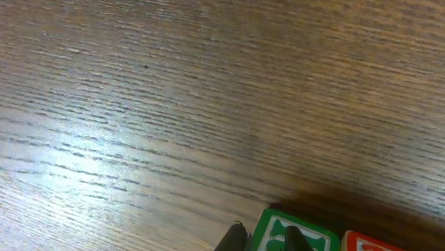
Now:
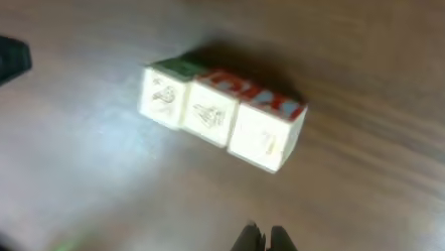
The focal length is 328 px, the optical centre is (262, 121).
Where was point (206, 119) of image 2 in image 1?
out of view
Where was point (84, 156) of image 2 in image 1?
out of view
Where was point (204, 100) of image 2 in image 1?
out of view
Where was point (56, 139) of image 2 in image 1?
out of view
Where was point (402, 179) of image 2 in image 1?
out of view
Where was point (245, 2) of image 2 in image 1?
[416, 140]
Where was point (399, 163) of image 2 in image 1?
out of view
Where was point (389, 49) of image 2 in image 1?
out of view
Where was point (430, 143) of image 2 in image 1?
out of view
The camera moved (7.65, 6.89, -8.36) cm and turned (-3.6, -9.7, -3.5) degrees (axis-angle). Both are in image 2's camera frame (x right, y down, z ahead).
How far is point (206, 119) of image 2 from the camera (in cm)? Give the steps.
In image 1: out of view, so can't triangulate
Estimated depth: about 17.9 cm
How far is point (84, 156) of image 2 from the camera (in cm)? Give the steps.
In image 1: out of view, so can't triangulate
Estimated depth: about 28.8 cm
